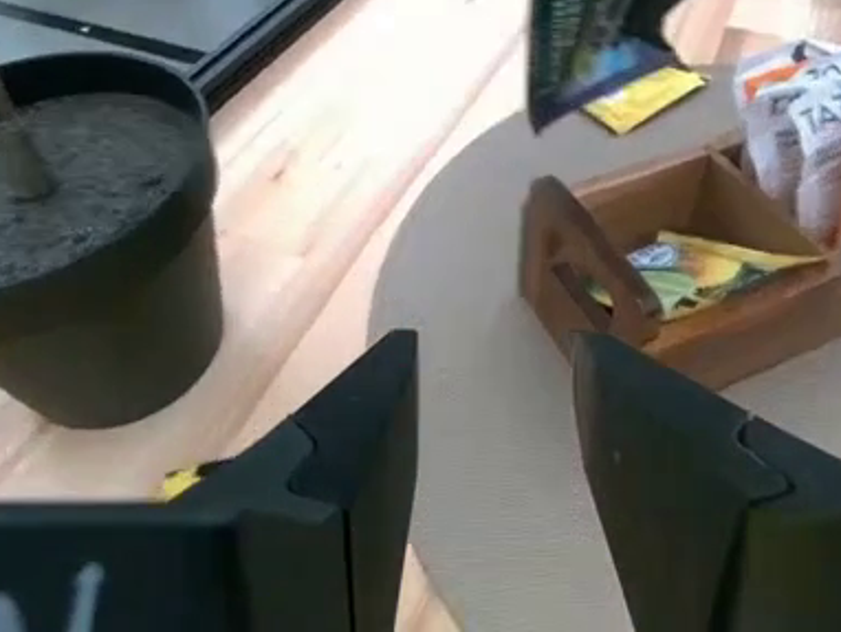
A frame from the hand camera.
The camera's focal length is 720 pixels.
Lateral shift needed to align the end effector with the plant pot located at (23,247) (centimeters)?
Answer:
Left 13.6 centimeters
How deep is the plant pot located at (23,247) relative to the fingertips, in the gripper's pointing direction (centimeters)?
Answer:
10.5 centimeters
